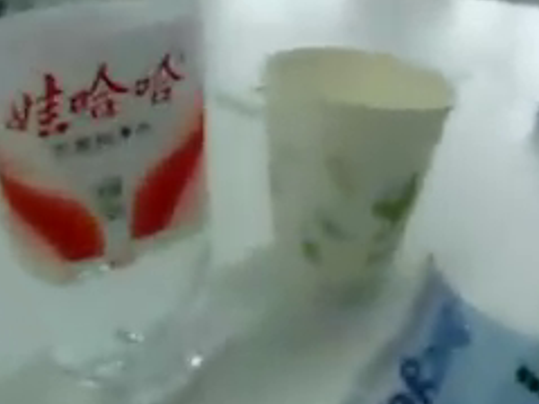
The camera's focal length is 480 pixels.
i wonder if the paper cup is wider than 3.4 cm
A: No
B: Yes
B: Yes

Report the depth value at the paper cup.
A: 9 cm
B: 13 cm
B: 13 cm

